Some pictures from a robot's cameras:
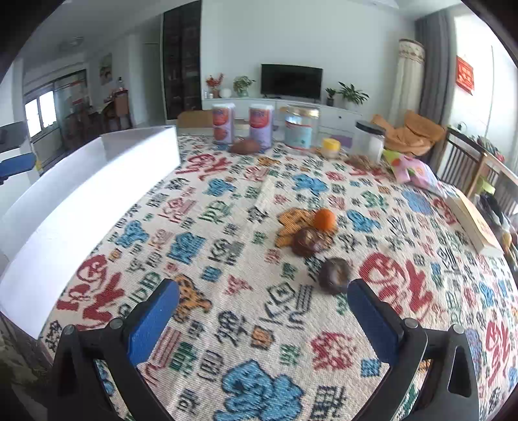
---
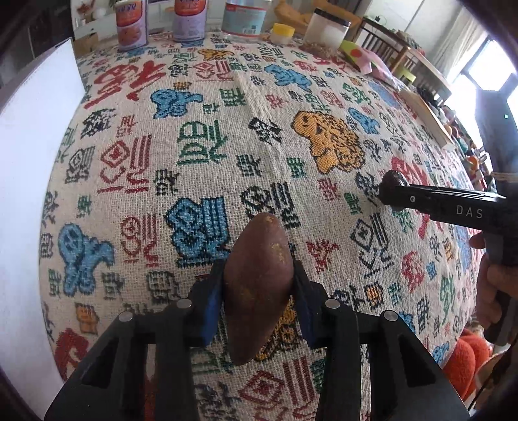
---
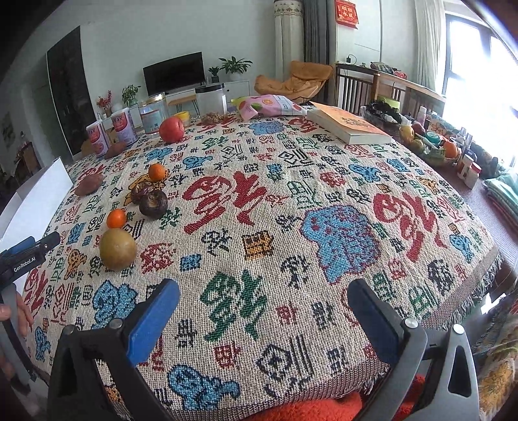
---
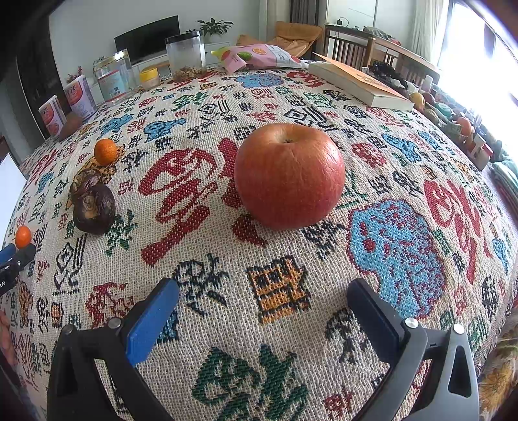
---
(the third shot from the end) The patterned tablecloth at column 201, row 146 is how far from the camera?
about 162 millimeters
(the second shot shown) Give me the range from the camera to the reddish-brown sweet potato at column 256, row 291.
about 92 millimeters
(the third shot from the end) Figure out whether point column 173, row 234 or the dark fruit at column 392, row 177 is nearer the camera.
point column 173, row 234
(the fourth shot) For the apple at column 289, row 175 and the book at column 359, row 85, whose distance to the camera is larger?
the book
